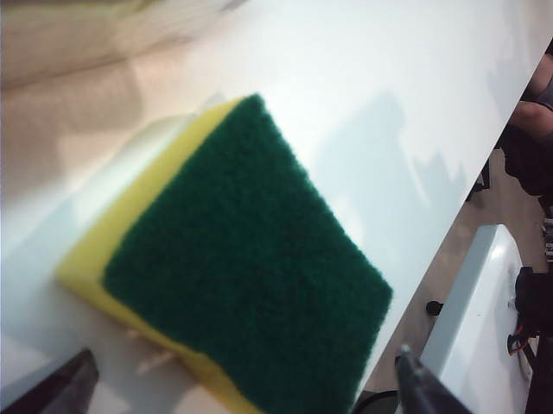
> Distance and direction, both horizontal and vertical, from the gripper's aim to the sponge?
Left 0.007m, up 0.018m
> distance camera the sponge
A. 0.396m
B. 0.161m
C. 0.102m
D. 0.252m
C. 0.102m
